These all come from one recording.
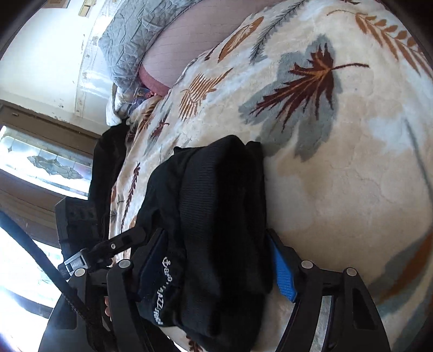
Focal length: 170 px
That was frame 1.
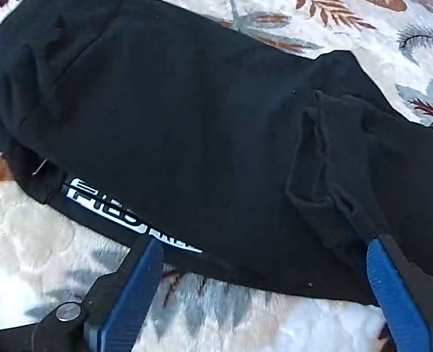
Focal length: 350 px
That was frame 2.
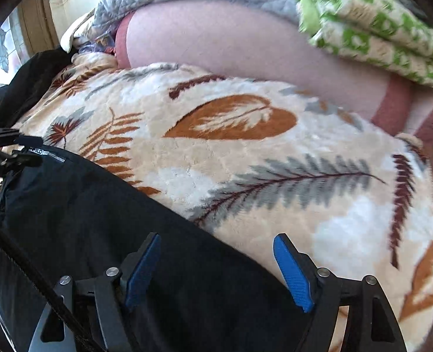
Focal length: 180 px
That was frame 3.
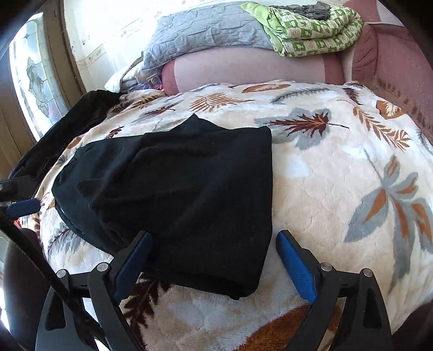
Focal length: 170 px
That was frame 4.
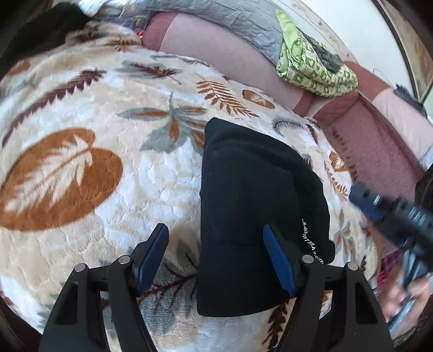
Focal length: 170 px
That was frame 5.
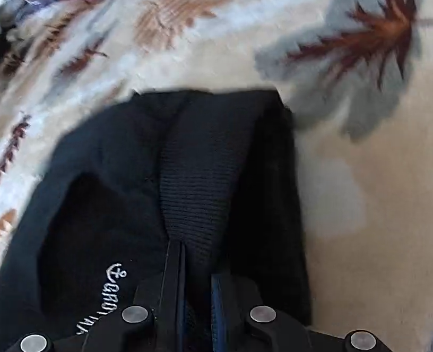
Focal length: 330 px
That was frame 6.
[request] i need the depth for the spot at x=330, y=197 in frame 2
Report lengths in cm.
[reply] 20.1cm
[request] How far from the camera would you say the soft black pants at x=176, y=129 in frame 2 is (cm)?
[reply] 20.0cm
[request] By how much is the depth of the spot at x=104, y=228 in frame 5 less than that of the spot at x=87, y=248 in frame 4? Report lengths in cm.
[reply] 2.8cm
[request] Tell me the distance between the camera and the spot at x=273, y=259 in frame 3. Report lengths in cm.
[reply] 13.1cm
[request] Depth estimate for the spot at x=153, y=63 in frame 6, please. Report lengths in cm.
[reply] 30.9cm
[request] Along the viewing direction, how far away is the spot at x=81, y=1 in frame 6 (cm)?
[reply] 63.2cm
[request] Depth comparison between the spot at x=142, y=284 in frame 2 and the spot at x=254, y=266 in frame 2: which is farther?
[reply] The spot at x=254, y=266 in frame 2
